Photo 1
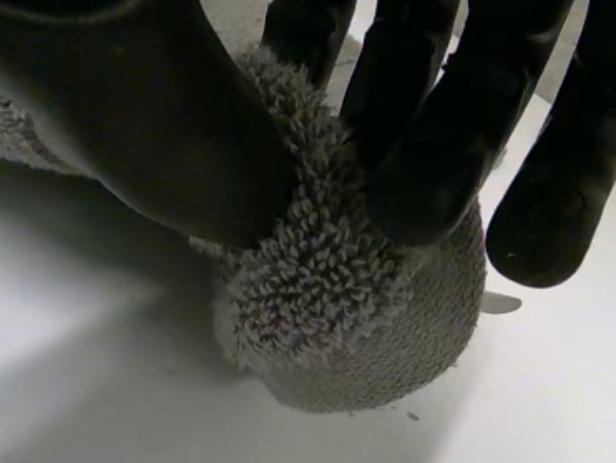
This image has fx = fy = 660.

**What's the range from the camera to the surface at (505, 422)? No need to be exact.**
about 24 centimetres

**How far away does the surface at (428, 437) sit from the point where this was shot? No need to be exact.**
about 21 centimetres

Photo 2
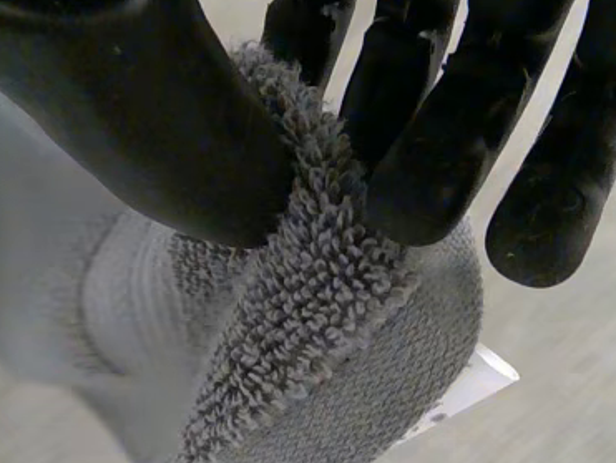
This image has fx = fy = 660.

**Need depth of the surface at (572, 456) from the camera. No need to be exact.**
about 51 centimetres

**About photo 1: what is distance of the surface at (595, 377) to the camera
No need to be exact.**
about 29 centimetres

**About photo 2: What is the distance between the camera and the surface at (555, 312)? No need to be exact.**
about 55 centimetres

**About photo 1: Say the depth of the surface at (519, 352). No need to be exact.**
about 28 centimetres

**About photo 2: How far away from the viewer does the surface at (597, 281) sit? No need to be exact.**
about 55 centimetres

